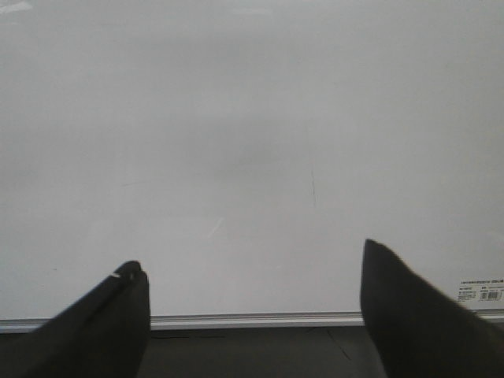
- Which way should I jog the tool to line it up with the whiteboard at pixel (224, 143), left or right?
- left
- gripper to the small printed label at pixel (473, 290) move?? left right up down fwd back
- 22.8cm to the right, 17.9cm down and 24.4cm forward
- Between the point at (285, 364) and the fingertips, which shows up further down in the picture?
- the point at (285, 364)
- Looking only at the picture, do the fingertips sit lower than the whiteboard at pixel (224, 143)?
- yes
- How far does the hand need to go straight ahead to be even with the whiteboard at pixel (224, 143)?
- around 24.0cm
